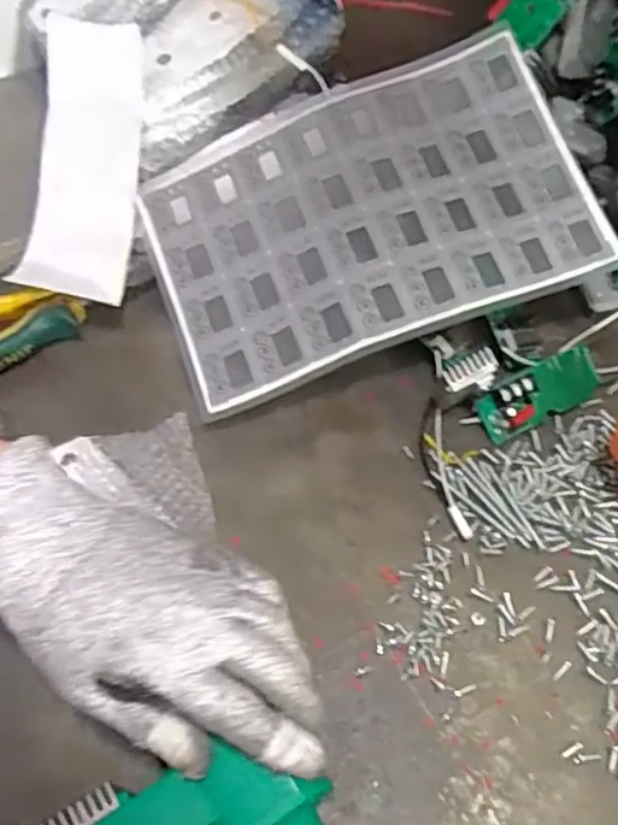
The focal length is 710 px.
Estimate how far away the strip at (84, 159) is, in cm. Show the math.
Edge pixels: (104, 25), (66, 296)
Actual size ≈ 18.6 cm
Apparent size = √((104 − 66)² + (296 − 25)²) = 274 px
Distance = focal length × actual size / apparent size = 710 × 18.6 / 274 = 48.2 cm
